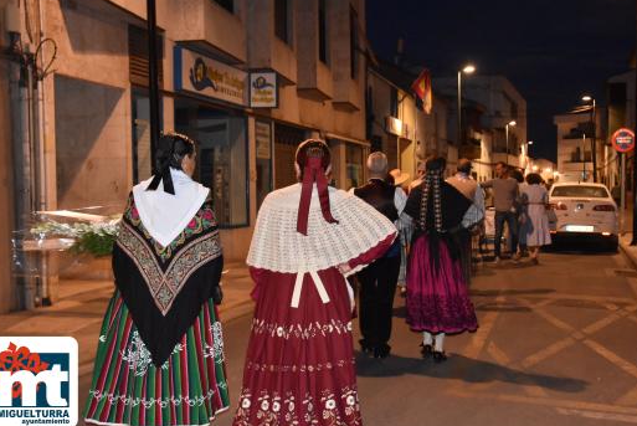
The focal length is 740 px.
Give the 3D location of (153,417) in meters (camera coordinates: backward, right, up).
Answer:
(-4.02, -0.89, -1.11)

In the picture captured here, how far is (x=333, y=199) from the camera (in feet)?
14.3

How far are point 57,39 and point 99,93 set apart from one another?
76.6 inches

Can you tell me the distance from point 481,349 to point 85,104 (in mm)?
7964

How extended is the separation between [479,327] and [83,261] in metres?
4.62

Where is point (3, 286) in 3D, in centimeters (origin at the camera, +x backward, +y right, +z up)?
(-963, -408, -95)

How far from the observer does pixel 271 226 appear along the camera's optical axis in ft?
14.4

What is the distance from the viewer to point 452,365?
6746mm

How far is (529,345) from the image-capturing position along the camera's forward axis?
7517mm

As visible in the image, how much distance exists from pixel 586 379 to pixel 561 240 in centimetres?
1374

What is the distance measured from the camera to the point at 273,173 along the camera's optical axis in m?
18.9

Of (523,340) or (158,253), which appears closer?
(158,253)

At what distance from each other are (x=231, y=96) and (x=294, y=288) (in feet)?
38.7

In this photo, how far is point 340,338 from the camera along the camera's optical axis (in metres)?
4.30

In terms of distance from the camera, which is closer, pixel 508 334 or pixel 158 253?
pixel 158 253

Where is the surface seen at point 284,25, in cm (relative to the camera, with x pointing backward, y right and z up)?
(-1962, -89, 499)

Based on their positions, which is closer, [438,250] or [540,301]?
[438,250]

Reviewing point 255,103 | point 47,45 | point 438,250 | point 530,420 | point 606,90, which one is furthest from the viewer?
point 606,90

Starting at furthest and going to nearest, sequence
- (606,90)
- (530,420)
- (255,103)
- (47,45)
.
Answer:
1. (606,90)
2. (255,103)
3. (47,45)
4. (530,420)

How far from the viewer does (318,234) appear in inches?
170

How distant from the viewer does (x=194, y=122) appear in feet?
52.4

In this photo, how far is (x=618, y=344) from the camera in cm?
755

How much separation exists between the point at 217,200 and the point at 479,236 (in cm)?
572
